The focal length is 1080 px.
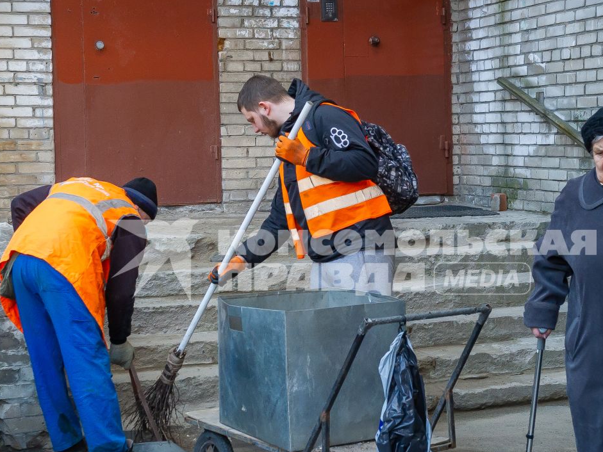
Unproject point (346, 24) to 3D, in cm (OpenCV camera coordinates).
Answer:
(37, -163, 885)

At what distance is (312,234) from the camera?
496cm

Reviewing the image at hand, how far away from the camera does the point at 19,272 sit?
4910mm

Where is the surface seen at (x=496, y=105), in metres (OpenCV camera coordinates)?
(1.57, -0.97, 8.69)

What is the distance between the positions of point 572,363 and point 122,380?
2.69 metres

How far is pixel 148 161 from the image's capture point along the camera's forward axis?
8.44 meters

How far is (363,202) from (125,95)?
12.8ft

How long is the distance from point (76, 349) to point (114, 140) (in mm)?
3690

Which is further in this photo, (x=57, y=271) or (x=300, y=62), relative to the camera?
(x=300, y=62)

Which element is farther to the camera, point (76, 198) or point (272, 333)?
point (76, 198)

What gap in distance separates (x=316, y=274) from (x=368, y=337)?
846 mm

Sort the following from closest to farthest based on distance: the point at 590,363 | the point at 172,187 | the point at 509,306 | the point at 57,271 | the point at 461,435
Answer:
the point at 590,363
the point at 57,271
the point at 461,435
the point at 509,306
the point at 172,187

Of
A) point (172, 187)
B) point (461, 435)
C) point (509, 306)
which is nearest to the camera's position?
point (461, 435)

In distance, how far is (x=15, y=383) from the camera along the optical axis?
559 cm

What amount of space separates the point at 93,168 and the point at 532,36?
11.4 feet

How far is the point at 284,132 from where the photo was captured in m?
5.05

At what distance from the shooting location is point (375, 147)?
5004 millimetres

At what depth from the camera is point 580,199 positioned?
400 centimetres

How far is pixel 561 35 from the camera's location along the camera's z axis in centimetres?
783

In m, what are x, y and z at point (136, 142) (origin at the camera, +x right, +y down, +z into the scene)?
(-1.26, -0.64, 8.40)

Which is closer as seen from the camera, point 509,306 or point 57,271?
point 57,271

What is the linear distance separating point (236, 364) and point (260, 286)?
2.44m

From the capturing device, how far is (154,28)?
8.38 metres
